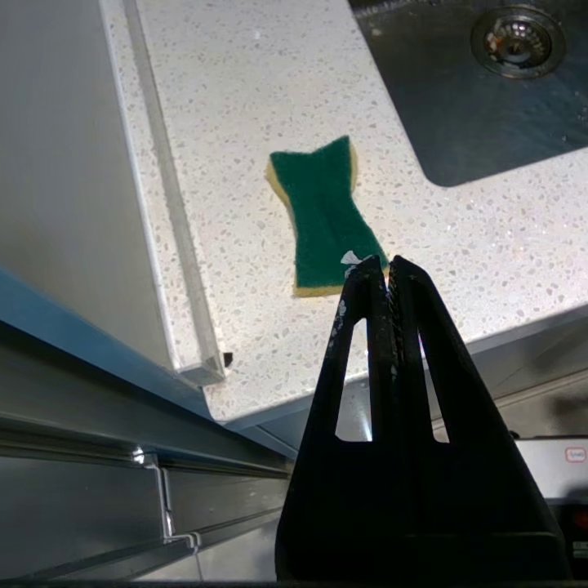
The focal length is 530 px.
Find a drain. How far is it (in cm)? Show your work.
Location: (519, 37)
Edges: (471, 42), (564, 42)
Size in the image = 564 - 471 = 93 px
Physical size ≈ 11.7 cm
Distance from the camera = focal length × physical size / size in the image = 530 × 11.7 / 93 = 66.7 cm
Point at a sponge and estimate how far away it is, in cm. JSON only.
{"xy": [309, 176], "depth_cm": 32.8}
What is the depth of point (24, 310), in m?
0.156
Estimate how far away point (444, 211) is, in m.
0.327
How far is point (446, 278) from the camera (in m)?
0.310
